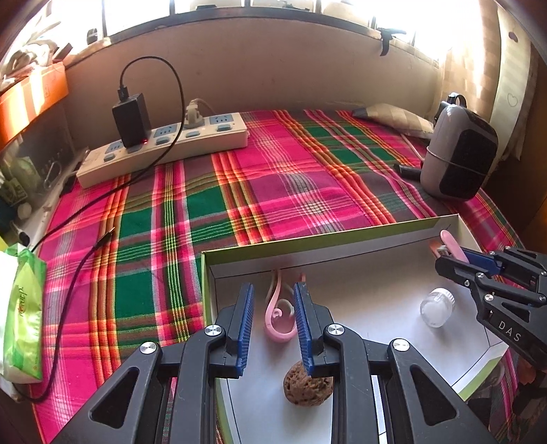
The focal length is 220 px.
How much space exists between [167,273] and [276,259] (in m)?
0.086

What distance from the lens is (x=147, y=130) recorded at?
24.2 cm

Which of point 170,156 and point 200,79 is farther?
point 200,79

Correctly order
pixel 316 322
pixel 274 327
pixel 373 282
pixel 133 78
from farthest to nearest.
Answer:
pixel 133 78, pixel 373 282, pixel 274 327, pixel 316 322

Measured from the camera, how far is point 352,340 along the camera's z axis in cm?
6.9

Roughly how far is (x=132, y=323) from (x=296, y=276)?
0.423 ft

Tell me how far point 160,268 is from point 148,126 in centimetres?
21.0

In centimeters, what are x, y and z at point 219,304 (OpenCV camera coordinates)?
(-3.7, 5.5, 13.5)

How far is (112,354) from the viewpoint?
3.98 inches

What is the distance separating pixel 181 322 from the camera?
126 millimetres

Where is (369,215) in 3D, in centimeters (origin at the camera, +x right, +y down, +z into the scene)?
(9.7, -0.7, 20.3)

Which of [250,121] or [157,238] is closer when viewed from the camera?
[157,238]

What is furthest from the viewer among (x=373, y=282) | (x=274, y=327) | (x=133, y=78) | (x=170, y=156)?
(x=133, y=78)

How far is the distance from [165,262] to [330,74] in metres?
0.459

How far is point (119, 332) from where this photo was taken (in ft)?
0.372

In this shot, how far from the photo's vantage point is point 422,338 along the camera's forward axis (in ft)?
0.392

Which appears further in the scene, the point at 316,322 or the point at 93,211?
the point at 93,211

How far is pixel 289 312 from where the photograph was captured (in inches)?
5.32

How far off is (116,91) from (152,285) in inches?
15.08

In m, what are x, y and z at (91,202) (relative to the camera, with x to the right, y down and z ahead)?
(-0.227, -0.028, 0.199)

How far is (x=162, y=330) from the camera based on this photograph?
121 millimetres

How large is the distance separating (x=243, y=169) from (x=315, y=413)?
0.240 meters

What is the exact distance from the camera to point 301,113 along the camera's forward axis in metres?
0.377
